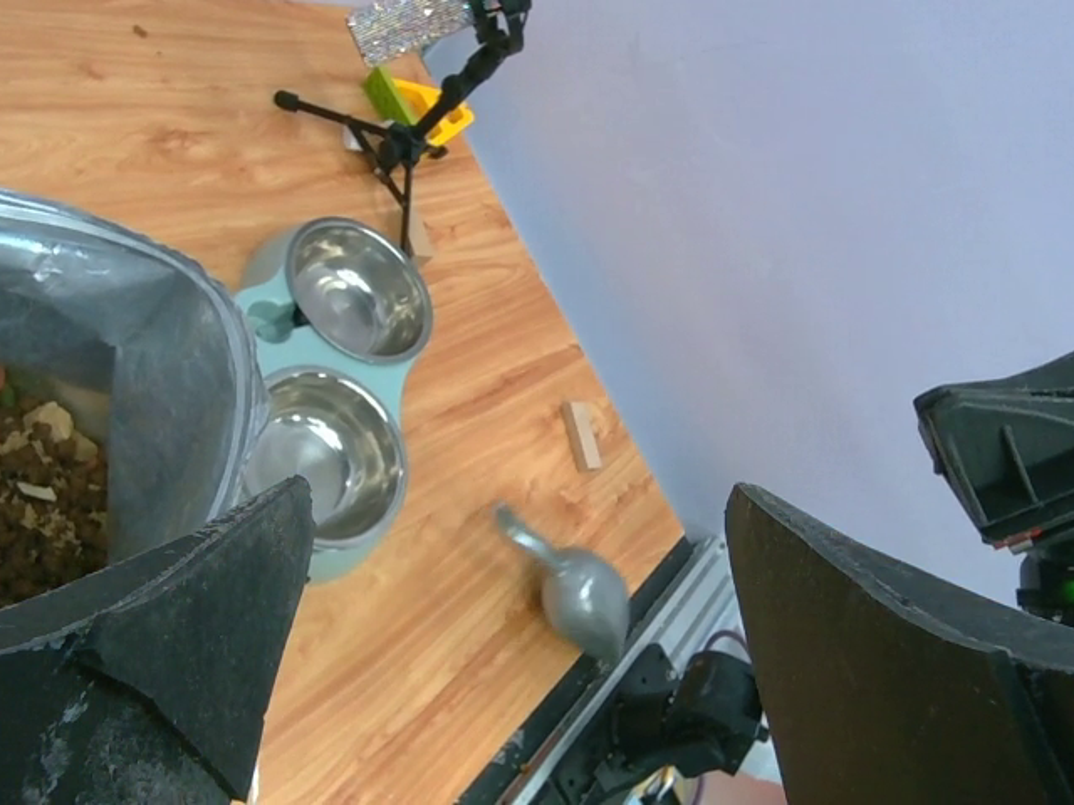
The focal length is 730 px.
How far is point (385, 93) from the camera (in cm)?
74.6
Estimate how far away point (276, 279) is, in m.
0.532
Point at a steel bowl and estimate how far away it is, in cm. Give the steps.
Location: (356, 284)
Edge pixels: (297, 230), (418, 351)
Size in pixels = sqrt((418 - 297)**2 + (351 - 230)**2) = 171 px
Actual size ~ 13.3 cm
Distance = focal length * actual size / size in pixels = 730 * 13.3 / 171 = 56.8 cm
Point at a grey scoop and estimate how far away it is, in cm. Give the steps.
Location: (583, 586)
Edge pixels: (542, 605), (582, 549)
Size in pixels = sqrt((582 - 542)**2 + (605 - 549)**2) = 69 px
Actual size ~ 6.2 cm
Distance = focal length * actual size / size in pixels = 730 * 6.2 / 69 = 65.6 cm
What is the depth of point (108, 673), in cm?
7.5
